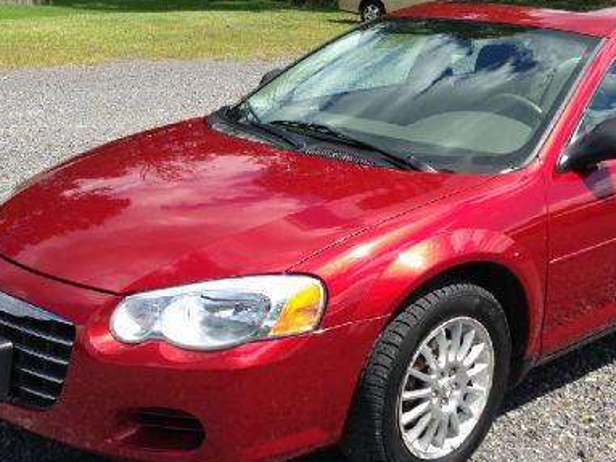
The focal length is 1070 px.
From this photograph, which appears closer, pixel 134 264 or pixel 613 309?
pixel 134 264

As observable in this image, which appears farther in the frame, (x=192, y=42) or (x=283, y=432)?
(x=192, y=42)

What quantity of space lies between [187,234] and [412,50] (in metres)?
1.70

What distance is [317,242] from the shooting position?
10.9 ft

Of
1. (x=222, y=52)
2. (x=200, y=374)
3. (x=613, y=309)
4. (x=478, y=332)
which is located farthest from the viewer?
(x=222, y=52)

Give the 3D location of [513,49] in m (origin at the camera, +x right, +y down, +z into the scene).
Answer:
(0.86, -0.76, 4.43)

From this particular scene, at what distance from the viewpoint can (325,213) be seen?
3.49 m

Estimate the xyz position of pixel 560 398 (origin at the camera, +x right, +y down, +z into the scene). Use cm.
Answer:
(106, 70, 440)

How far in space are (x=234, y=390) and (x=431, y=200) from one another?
979 mm

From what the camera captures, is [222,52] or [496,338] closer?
[496,338]

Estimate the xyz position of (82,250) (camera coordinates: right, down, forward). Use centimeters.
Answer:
(-71, 6, 342)

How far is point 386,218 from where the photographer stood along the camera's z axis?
3450 millimetres

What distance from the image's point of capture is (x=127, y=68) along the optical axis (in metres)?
15.6

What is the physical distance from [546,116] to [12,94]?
31.9 ft

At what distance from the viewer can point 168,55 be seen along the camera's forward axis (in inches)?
685

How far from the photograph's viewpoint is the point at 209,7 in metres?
32.4

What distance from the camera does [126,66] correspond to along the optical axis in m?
15.8

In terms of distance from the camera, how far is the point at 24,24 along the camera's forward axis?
2146cm

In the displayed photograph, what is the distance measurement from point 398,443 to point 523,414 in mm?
986

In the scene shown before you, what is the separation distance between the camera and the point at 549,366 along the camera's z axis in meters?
4.76

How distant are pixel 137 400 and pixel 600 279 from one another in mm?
1963

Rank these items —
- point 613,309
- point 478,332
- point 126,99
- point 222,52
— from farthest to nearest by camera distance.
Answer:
point 222,52 > point 126,99 > point 613,309 > point 478,332

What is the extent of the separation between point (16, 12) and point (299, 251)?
24994mm
